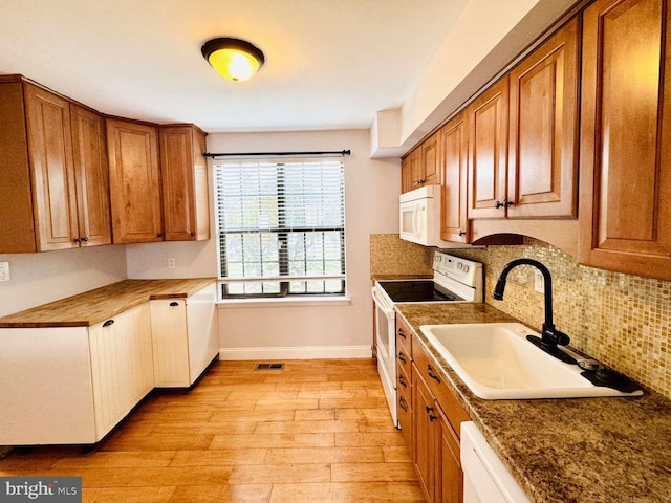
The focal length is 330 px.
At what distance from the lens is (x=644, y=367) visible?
1.11m

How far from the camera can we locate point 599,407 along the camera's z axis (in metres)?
1.02

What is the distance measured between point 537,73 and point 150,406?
3330 millimetres

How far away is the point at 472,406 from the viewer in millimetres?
1046

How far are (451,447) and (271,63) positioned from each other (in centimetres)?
215

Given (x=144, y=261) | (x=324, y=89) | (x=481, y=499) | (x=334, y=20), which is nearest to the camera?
(x=481, y=499)

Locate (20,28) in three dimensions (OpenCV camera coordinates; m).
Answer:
(-1.50, -1.06, 1.56)

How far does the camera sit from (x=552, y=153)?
43.4 inches

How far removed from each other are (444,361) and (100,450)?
234 cm

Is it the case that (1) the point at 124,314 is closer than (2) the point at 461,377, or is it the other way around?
(2) the point at 461,377

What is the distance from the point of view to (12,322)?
2.02 m

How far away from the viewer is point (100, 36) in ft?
5.34

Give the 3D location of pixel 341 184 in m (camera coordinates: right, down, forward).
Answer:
(0.06, -0.70, 3.46)

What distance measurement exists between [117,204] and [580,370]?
3.36 metres

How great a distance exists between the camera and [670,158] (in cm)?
73

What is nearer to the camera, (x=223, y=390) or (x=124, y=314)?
(x=124, y=314)

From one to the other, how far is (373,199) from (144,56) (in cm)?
226

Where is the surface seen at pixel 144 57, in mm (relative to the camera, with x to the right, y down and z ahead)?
(-1072, -1090, 1839)

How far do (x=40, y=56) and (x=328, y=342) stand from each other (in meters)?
3.12

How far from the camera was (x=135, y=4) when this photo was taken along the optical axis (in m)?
1.40

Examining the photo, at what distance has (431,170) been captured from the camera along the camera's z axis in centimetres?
245

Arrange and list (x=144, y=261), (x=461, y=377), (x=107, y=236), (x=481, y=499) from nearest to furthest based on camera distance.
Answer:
1. (x=481, y=499)
2. (x=461, y=377)
3. (x=107, y=236)
4. (x=144, y=261)
